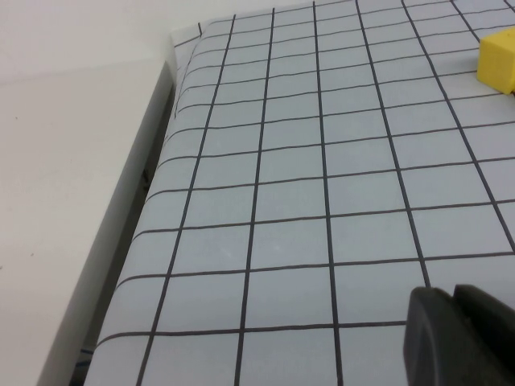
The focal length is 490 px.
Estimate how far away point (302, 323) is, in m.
0.248
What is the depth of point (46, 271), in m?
0.370
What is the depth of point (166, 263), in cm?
29.9
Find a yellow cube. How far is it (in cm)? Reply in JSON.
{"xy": [499, 60], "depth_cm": 36.9}
